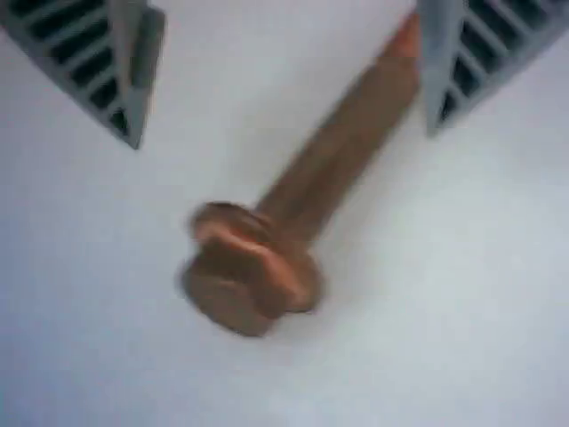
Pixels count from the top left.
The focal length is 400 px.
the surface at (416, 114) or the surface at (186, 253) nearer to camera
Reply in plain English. It's the surface at (416, 114).
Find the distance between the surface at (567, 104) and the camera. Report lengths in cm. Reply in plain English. I'd estimate 15.8 centimeters.
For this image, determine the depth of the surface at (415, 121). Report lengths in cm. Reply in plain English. It's about 16.0 centimeters away.
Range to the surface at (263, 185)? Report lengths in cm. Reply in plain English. It's about 17.0 centimeters away.
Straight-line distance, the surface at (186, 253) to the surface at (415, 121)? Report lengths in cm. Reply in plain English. approx 11.4 centimeters
